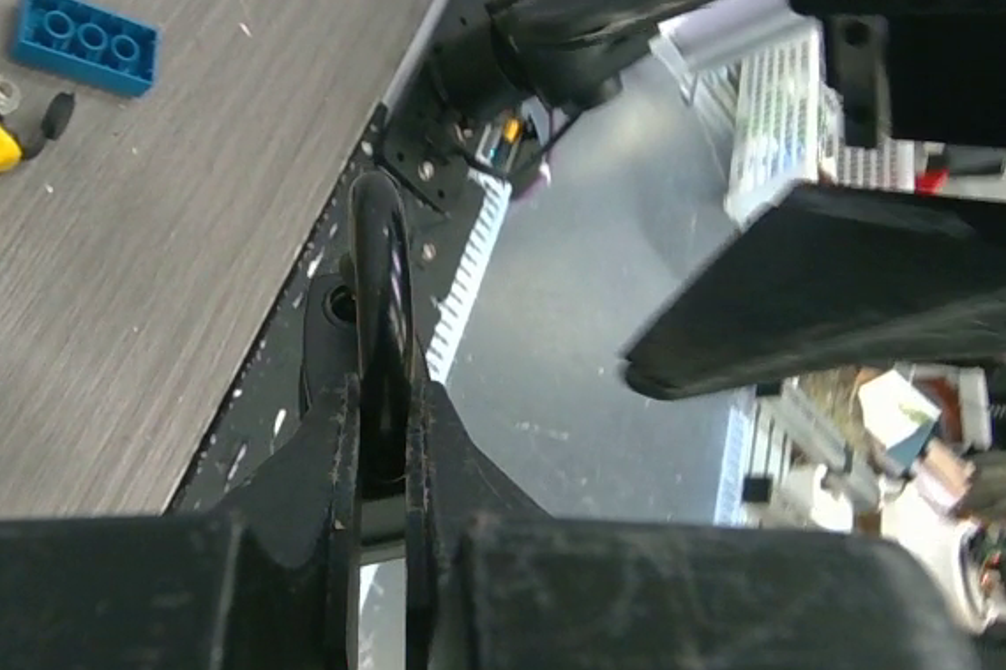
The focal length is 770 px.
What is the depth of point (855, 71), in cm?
16.8
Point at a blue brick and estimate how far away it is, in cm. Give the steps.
Location: (76, 39)
Endpoints: (74, 81), (98, 7)
Apparent size = √((98 − 74)² + (81 − 7)²) = 78 px
Real size ≈ 3.9 cm
Distance = focal length × real size ÷ apparent size = 770 × 3.9 ÷ 78 = 38.5 cm
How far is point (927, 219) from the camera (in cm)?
15.3
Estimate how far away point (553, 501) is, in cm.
54.2
